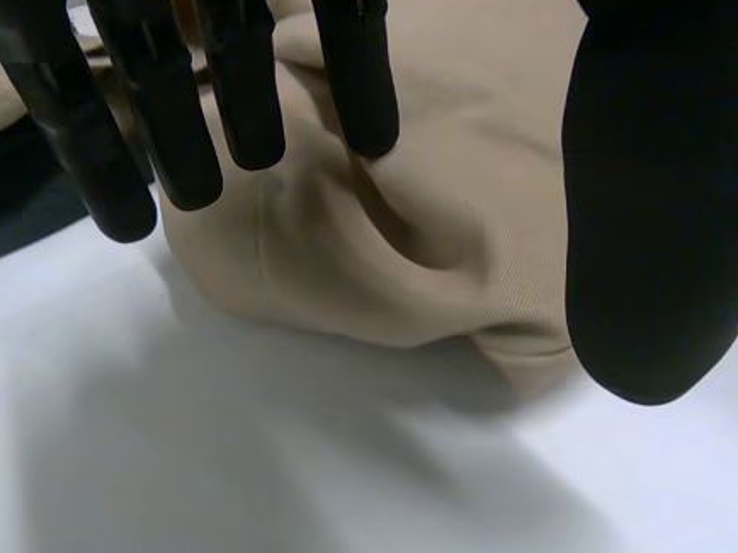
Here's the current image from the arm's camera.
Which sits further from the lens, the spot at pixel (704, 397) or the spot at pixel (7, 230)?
It would be the spot at pixel (7, 230).
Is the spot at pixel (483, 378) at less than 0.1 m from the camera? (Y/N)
N.
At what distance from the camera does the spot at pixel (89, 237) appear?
That's 0.244 m.
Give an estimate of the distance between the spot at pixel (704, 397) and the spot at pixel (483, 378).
The distance is about 0.059 m.
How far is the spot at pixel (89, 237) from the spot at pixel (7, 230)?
Straight line: 0.039 m.
